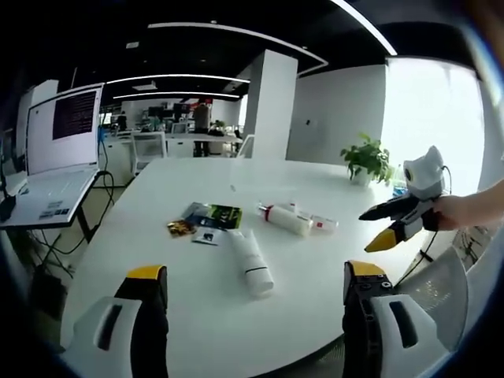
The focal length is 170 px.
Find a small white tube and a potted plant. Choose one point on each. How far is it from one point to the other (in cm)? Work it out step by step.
Small white tube: at (257, 276), depth ~ 24.7 cm
Potted plant: at (366, 161), depth ~ 89.2 cm
Offset in the image plane ~ 78.2 cm
Depth offset = 89.2 - 24.7 = 64.5 cm
Distance = sqrt(offset in the image plane**2 + depth offset**2) = sqrt(78.2**2 + 64.5**2) = 101.4 cm
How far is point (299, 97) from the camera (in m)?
3.603
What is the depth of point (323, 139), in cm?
309.6
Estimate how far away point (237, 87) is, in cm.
550.5
